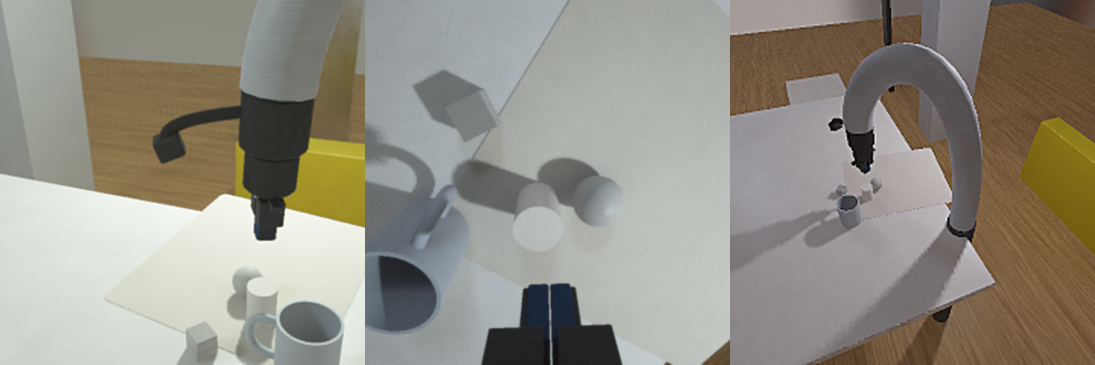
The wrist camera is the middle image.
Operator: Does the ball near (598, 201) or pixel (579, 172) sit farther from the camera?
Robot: pixel (579, 172)
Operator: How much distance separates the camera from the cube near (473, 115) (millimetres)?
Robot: 195 millimetres
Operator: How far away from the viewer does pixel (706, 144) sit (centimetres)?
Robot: 23.6 centimetres
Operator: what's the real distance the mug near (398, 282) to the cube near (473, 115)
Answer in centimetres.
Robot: 15.3 centimetres
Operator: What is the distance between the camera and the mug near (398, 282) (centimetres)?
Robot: 22.7 centimetres
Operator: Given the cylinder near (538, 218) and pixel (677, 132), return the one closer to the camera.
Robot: the cylinder near (538, 218)
